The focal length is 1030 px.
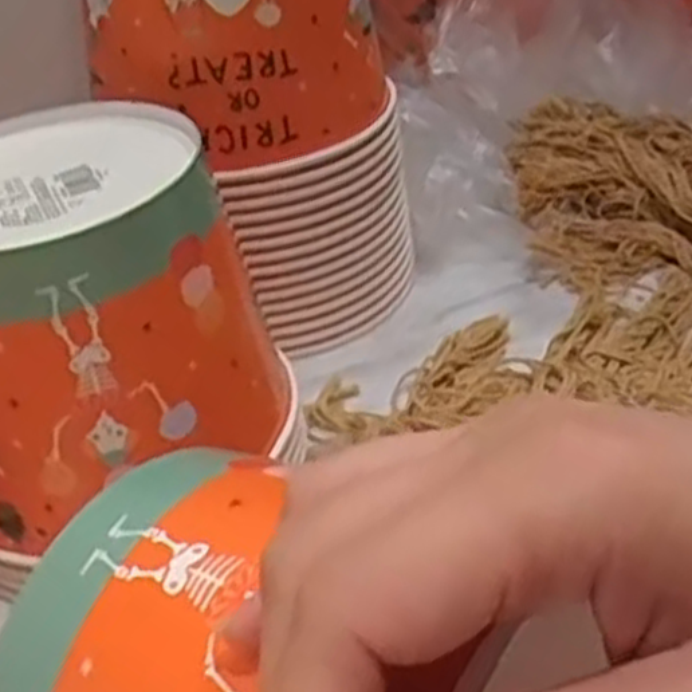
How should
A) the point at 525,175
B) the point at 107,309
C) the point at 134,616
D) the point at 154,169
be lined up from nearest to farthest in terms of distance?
the point at 134,616 → the point at 107,309 → the point at 154,169 → the point at 525,175

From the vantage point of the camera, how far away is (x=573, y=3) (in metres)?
0.63

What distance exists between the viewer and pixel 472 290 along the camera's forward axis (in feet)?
1.94

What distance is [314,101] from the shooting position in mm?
492

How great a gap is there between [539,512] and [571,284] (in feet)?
1.43

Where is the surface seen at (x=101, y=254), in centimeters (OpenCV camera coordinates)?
(-8.9, -3.3, 37.4)

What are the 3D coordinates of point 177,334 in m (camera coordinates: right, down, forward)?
(-0.064, -0.005, 0.396)

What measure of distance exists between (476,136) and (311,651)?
0.51 metres

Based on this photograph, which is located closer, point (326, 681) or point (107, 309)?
point (326, 681)

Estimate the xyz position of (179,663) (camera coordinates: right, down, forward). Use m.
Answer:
(-0.038, 0.071, 0.239)

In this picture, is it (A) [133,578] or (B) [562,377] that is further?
(B) [562,377]

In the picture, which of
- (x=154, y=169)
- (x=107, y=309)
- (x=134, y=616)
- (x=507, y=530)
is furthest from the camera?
(x=154, y=169)

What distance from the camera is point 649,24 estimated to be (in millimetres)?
641

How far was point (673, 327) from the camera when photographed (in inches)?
20.84

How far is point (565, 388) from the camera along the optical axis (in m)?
0.43

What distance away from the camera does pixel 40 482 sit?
40.1 centimetres

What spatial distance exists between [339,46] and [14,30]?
0.20 m

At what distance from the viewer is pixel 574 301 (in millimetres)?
569

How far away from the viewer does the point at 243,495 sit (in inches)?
10.91

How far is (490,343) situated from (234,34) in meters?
0.20

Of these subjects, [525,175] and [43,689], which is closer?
[43,689]

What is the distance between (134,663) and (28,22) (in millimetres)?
426

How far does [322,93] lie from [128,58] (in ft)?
0.31
